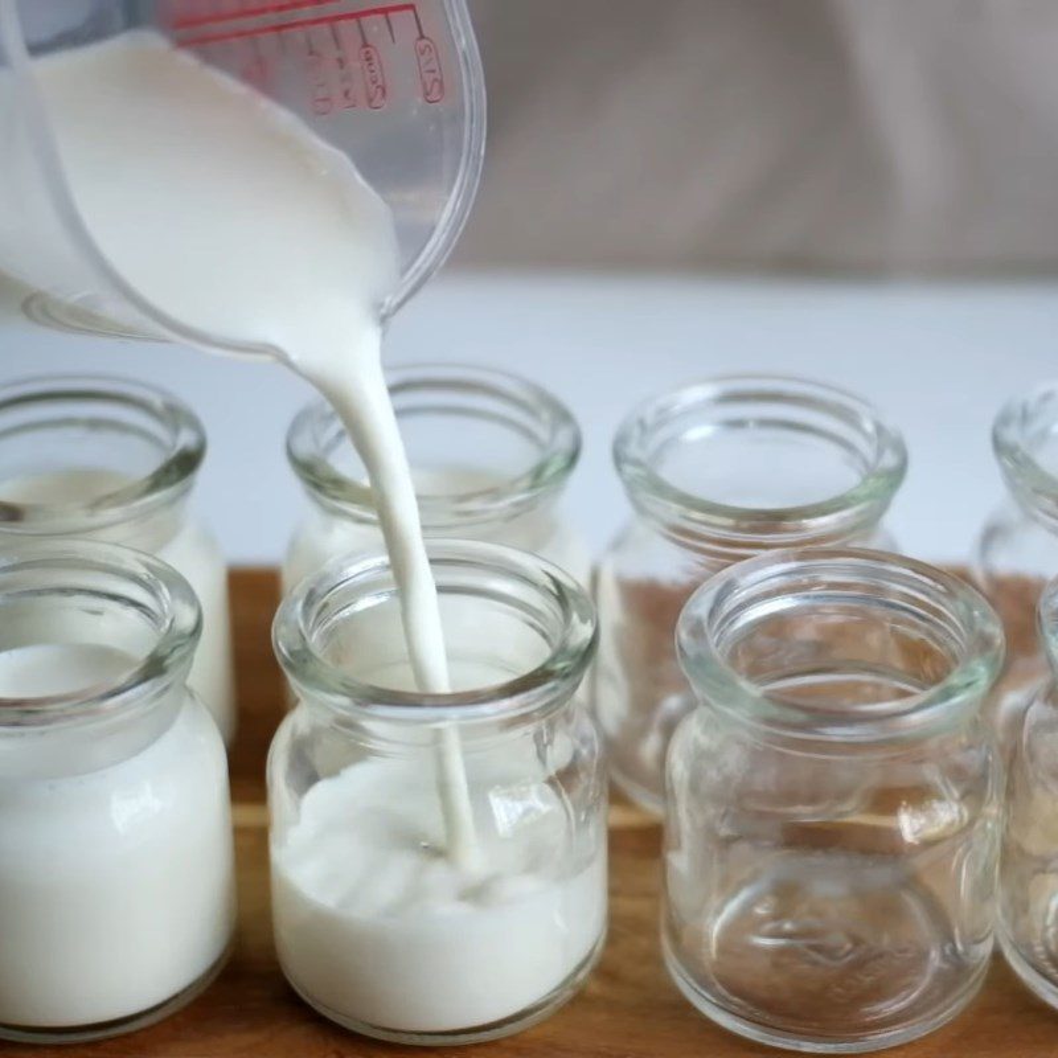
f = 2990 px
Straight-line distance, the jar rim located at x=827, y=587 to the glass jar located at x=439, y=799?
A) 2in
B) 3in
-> B
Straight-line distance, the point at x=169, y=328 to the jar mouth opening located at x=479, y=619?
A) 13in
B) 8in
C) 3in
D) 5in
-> C
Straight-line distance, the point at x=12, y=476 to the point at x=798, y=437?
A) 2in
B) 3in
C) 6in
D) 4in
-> C
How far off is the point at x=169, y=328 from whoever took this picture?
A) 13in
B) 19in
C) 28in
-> B
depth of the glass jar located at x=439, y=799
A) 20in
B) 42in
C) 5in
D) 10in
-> A
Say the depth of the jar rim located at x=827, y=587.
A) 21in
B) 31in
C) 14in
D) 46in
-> A
